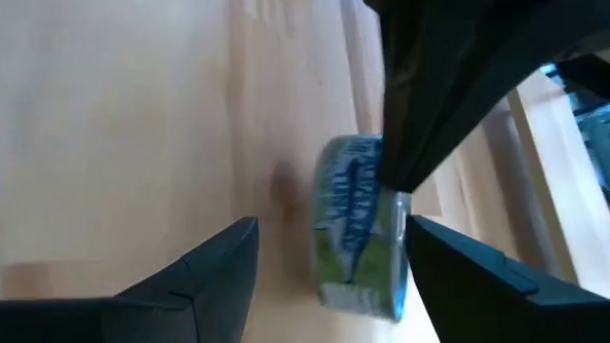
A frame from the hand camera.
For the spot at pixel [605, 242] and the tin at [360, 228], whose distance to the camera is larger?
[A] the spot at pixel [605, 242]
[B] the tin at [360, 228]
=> A
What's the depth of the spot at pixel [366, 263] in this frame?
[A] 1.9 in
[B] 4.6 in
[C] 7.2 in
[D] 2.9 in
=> B
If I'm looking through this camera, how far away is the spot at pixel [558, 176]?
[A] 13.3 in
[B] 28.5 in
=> A
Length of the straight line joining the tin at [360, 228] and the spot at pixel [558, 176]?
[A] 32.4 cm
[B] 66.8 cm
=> A
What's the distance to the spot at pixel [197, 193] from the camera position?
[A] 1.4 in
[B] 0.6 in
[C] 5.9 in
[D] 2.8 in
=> C
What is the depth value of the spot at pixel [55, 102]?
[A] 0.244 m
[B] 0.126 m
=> B
